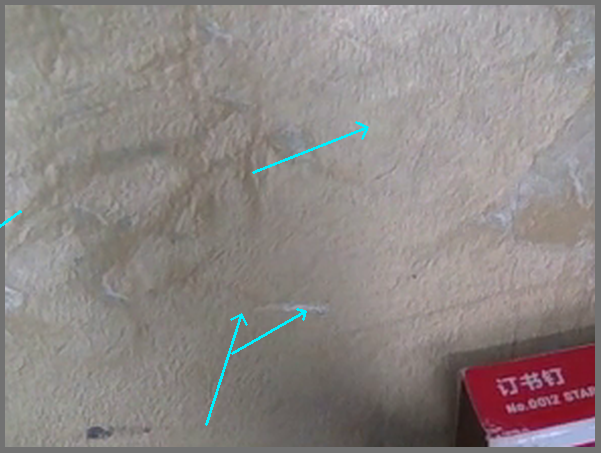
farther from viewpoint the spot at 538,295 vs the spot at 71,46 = The spot at 538,295.
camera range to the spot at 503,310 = 13 centimetres.
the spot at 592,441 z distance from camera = 12 centimetres.
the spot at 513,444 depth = 12 centimetres.
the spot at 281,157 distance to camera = 11 centimetres.
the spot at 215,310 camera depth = 12 centimetres.
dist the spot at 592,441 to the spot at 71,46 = 9 centimetres.
